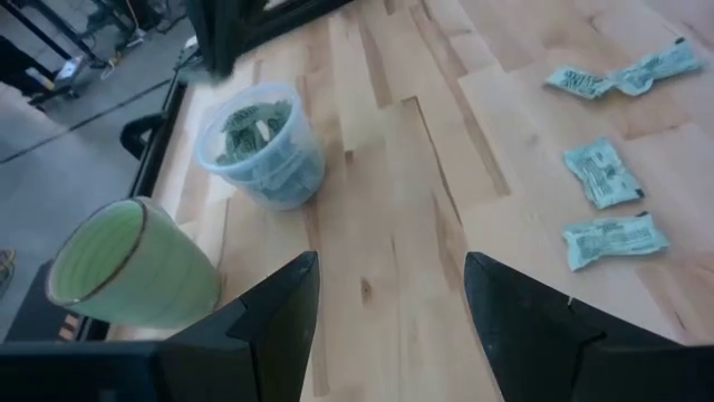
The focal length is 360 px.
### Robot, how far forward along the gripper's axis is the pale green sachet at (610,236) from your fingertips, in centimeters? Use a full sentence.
Measured along the approach axis, the fingertips are short of the pale green sachet at (610,236) by 11.0 centimeters.

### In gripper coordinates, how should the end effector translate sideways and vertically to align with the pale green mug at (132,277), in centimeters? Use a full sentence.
To center the pale green mug at (132,277) on the tool axis, the gripper moves 16.6 centimeters left and 7.4 centimeters down.

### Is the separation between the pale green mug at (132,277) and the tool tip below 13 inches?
yes

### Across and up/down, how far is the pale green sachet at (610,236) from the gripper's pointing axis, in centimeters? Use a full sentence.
Aligning the claw with the pale green sachet at (610,236) in the end effector's frame takes 14.8 centimeters right and 4.0 centimeters down.

